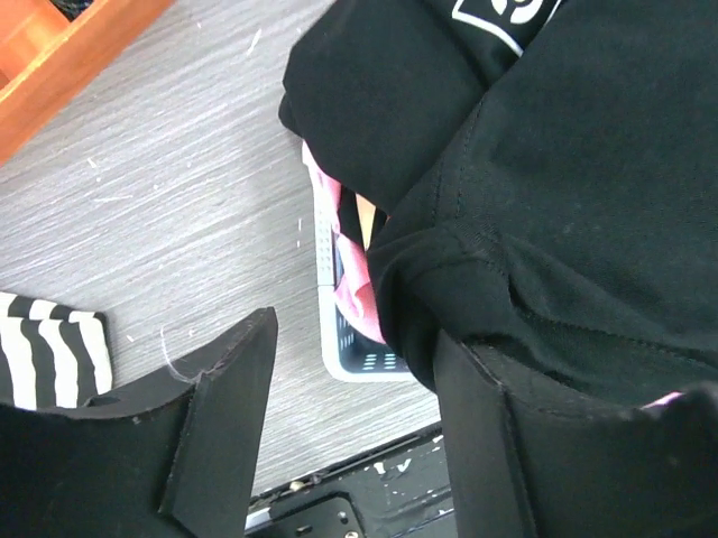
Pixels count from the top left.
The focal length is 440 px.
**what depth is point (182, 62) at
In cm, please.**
40.3 centimetres.

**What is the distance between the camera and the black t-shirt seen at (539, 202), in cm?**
16.0 centimetres.

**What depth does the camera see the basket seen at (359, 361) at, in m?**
0.314 metres.

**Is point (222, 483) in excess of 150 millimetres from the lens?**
No.

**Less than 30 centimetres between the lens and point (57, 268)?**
No.

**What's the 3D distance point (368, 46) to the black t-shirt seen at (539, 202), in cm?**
10.7 centimetres.

